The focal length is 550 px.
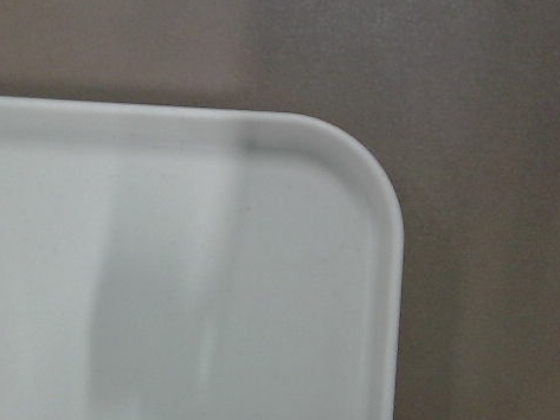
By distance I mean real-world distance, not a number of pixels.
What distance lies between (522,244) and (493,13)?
0.230 ft

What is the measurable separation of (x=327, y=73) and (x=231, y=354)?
0.09 metres

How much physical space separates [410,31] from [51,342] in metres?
0.14

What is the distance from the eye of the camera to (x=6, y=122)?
16.7cm

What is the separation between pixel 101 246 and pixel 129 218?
1.2 centimetres

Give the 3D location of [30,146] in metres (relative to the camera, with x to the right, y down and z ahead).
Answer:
(-0.077, -0.020, 0.170)

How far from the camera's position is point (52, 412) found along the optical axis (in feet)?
0.55

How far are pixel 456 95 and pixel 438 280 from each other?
56 mm

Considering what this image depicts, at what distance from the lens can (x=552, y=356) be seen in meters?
0.16

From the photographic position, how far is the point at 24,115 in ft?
0.54

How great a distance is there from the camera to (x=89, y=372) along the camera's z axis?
0.17 metres

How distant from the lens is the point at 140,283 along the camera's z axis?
6.58 inches

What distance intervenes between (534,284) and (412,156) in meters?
0.05

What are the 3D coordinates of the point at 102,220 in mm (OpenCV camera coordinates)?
(-54, 3, 168)

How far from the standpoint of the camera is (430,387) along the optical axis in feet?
0.53

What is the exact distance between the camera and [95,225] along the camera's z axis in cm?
16.8

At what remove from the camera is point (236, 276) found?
0.543 ft

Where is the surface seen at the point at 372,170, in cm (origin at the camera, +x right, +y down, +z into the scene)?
(2.7, -1.1, 15.7)
